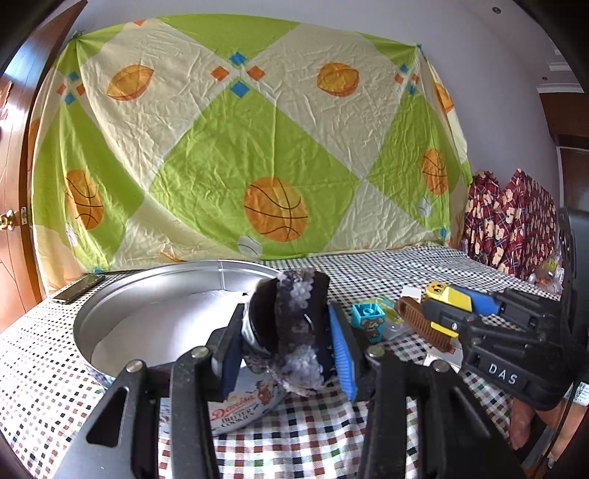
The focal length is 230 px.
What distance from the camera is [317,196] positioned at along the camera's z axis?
54.5cm

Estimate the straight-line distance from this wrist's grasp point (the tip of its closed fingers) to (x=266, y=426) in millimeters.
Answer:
104

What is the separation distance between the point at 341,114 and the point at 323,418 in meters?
0.627

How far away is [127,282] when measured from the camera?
0.891ft

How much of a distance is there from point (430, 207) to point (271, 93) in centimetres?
59.6

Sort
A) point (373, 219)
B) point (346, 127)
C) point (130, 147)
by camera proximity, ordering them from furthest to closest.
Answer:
1. point (373, 219)
2. point (346, 127)
3. point (130, 147)

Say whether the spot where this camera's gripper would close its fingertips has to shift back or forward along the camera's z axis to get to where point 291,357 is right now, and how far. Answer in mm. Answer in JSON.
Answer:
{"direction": "back", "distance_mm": 29}

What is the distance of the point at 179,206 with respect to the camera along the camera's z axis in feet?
1.571

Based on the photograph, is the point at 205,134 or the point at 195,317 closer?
the point at 195,317

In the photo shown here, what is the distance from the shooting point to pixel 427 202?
0.628m

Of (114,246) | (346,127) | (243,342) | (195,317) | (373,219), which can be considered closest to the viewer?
(243,342)

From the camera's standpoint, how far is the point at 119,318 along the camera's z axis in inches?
9.74

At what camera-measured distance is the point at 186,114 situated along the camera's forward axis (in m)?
0.415

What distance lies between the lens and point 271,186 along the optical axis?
51.1 cm

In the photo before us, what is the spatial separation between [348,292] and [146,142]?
55.0cm

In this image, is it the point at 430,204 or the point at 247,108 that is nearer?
the point at 247,108

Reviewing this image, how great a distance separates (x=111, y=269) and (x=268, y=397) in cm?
53.9

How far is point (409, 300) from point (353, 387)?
212 millimetres

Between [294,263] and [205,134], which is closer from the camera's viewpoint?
[205,134]

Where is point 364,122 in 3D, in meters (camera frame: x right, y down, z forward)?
(0.214, -0.360, 0.525)

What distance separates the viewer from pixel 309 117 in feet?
1.604

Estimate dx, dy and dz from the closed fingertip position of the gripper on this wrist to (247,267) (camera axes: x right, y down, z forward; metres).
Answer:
(-0.060, -0.011, 0.204)

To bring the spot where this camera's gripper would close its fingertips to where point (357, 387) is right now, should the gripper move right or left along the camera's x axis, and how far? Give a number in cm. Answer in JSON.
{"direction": "right", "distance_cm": 2.4}

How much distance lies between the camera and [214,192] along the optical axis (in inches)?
19.01

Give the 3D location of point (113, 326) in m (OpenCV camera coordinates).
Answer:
(-0.244, 0.104, 0.233)

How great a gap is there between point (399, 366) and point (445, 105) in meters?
0.952

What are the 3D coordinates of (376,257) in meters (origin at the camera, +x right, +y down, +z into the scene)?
(0.242, 0.014, 0.582)
